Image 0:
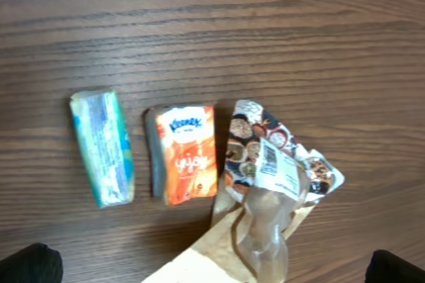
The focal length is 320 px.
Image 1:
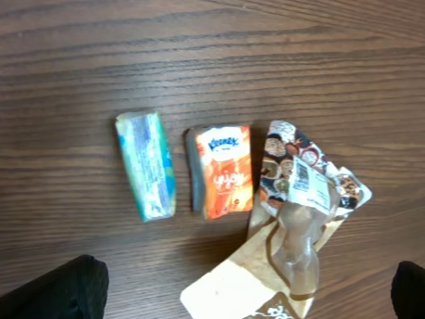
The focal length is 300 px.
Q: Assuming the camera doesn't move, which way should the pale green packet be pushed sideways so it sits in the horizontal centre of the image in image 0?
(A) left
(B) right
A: (B) right
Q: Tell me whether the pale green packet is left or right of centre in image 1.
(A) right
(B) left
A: (B) left
